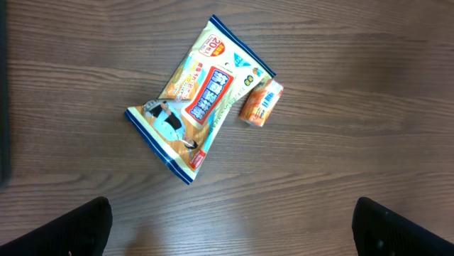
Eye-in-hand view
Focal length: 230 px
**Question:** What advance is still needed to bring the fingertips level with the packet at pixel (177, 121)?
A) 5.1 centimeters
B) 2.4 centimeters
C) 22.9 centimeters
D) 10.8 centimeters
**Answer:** C) 22.9 centimeters

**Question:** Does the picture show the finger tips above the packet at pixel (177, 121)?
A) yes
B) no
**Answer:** B) no

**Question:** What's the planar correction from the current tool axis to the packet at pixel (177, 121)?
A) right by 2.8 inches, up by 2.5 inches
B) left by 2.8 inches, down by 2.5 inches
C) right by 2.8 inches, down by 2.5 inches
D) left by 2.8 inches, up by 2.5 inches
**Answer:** B) left by 2.8 inches, down by 2.5 inches

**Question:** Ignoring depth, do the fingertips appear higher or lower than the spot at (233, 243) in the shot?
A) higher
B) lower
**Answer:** A) higher

